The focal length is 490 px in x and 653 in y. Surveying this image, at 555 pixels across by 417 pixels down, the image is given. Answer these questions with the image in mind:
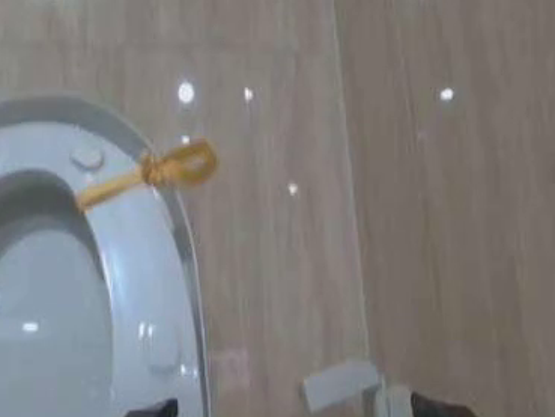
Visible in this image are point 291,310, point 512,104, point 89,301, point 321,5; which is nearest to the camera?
point 512,104

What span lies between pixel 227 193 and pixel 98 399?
337 mm

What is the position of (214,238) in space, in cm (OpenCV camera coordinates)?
(-9.6, 3.6, 73.3)

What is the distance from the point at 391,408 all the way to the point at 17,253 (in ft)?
1.58

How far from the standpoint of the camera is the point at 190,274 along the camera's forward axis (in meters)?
0.49

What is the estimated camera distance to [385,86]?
636mm

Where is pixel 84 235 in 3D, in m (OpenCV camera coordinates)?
(-0.220, 0.025, 0.551)

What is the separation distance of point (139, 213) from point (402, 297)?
30.6 cm

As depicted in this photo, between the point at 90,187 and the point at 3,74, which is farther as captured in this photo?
the point at 3,74

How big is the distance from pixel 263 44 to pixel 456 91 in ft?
1.53

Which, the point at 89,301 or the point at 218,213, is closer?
the point at 89,301

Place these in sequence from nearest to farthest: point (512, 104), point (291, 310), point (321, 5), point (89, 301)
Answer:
point (512, 104)
point (89, 301)
point (291, 310)
point (321, 5)

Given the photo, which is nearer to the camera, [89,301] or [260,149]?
[89,301]

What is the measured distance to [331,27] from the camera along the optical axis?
89.8cm

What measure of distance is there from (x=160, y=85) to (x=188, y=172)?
1.025ft

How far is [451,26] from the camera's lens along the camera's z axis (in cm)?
46.9

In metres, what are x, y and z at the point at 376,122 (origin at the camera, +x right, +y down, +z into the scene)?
(0.134, -0.085, 0.670)

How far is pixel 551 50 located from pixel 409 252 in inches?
9.60

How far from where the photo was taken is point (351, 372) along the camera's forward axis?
66.9 cm

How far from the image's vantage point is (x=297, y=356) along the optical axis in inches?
27.42

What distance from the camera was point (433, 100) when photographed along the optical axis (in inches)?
19.70

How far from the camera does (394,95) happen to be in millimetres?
606

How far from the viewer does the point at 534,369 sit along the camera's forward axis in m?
0.33
